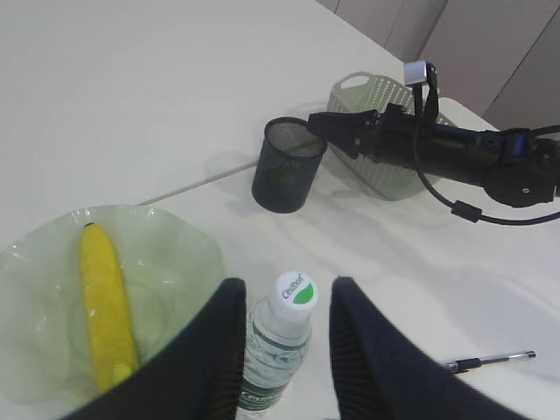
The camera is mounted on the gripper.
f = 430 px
To crop this photo so the banana is cut out but the bottle cap at (292, 297) stays in, which side should be trimmed: right or left? Answer: Left.
If I poke the left side of the banana, as seen in the image, does it move closer to the bottle cap at (292, 297)? Answer: Yes.
